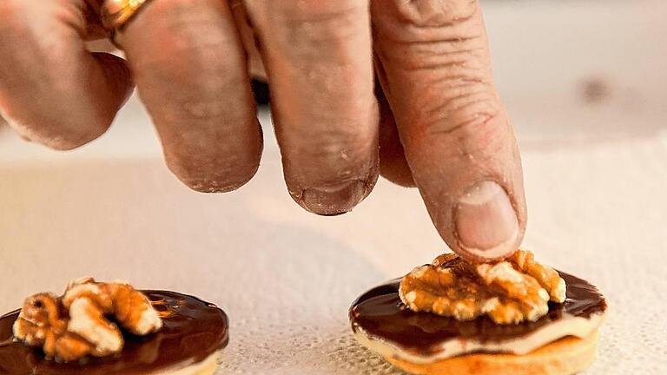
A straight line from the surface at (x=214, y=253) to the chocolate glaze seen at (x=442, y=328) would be 7.8 cm long.
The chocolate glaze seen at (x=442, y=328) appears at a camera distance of 21.3 cm.
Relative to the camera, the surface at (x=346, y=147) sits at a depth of 19.9 cm.
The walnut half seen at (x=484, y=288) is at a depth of 22.0 cm.
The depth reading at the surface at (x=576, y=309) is 21.6 cm.
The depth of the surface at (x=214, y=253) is 27.7 cm.
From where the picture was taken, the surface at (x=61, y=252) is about 27.7 cm away.
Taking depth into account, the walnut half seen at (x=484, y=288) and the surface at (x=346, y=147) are 4.0 cm apart.
